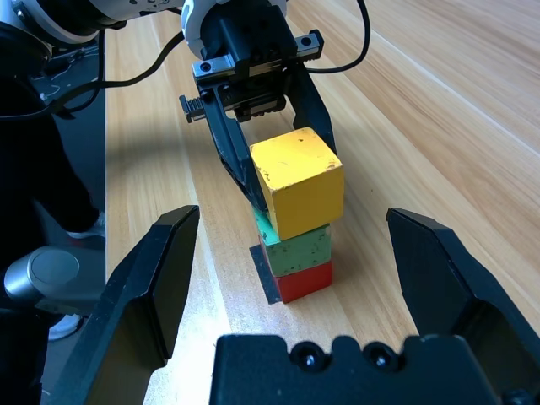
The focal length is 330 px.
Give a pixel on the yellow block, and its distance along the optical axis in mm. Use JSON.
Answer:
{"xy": [304, 197], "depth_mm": 171}

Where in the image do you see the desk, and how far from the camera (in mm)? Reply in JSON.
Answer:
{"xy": [380, 143], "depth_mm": 330}

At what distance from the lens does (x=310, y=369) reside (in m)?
0.060

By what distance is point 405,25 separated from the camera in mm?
475

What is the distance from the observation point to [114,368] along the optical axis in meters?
0.069

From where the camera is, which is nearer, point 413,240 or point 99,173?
point 413,240

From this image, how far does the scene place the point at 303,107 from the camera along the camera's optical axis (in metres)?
0.210

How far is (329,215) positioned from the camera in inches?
7.30

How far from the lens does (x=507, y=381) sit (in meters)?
0.072

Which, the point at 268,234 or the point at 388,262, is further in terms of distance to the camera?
the point at 388,262

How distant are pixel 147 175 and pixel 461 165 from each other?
305 mm

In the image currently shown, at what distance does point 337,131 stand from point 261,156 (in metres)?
0.194

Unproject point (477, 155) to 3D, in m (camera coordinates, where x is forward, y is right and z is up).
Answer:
(0.300, 0.192, 0.042)

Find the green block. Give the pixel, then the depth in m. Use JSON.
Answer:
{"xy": [294, 250], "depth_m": 0.199}

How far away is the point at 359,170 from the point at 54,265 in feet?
1.295

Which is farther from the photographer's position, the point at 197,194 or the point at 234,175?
the point at 197,194

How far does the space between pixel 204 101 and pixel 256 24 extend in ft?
0.187

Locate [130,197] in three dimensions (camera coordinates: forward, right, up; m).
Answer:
(0.336, -0.136, 0.005)

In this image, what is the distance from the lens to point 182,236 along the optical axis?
107mm

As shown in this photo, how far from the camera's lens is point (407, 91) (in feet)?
1.236
